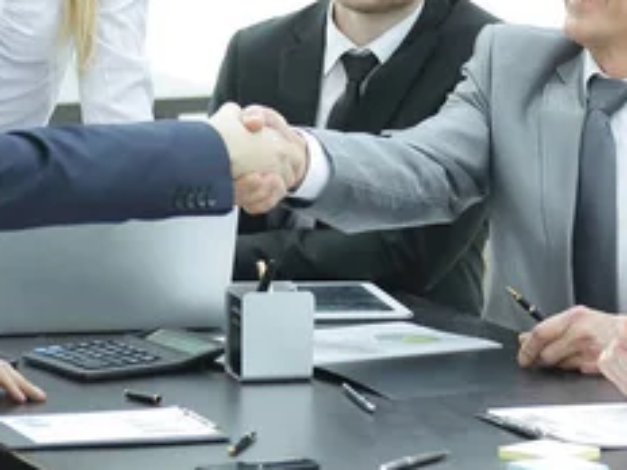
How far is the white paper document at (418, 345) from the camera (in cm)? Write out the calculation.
Endpoints: (313, 360), (499, 342)
True span ≈ 25.6 cm
Span in pixels = √((499 − 313)² + (360 − 342)²) = 187 px
Focal length ≈ 2320 px
Distance from the camera = focal length × true span / span in pixels = 2320 × 25.6 / 187 = 317.6 cm
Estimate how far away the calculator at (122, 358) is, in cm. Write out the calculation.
Endpoints: (26, 365), (222, 343)
True span ≈ 25.7 cm
Span in pixels = √((222 − 26)² + (365 − 343)²) = 197 px
Distance from the camera = focal length × true span / span in pixels = 2320 × 25.7 / 197 = 302.7 cm
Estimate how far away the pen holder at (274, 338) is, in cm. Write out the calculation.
Endpoints: (278, 283), (278, 382)
True span ≈ 12.5 cm
Span in pixels = 382 − 283 = 99 px
Distance from the camera = focal length × true span / span in pixels = 2320 × 12.5 / 99 = 292.9 cm
